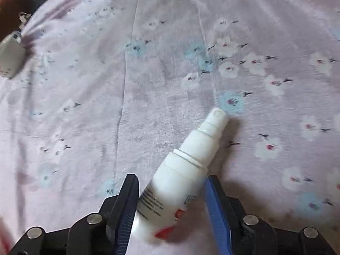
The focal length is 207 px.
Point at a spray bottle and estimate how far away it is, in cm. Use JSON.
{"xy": [181, 173], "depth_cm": 11.3}
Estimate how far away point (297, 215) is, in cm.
10.7
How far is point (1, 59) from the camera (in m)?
0.298
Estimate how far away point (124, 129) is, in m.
0.180
